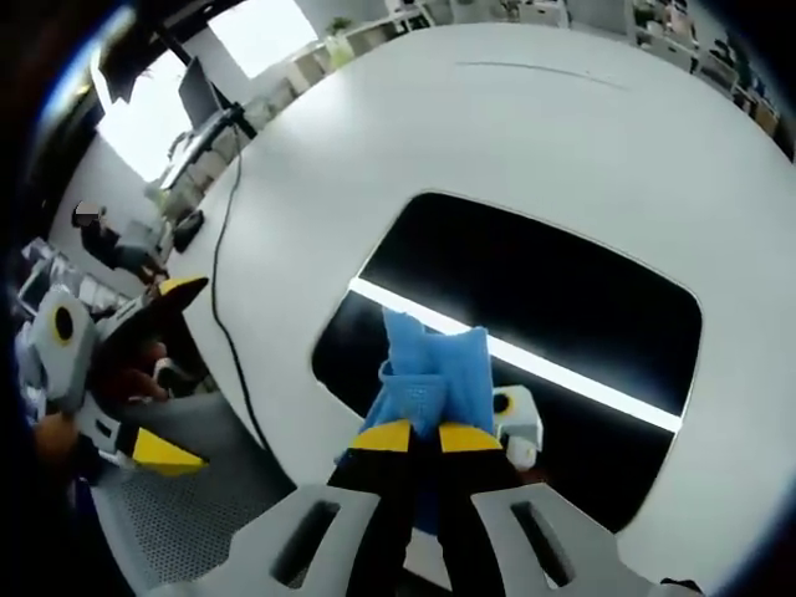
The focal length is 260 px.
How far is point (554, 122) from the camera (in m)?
0.19
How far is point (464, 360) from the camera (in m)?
0.11
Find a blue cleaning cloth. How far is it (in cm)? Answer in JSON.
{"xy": [435, 376], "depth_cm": 10.6}
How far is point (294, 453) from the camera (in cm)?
15.3
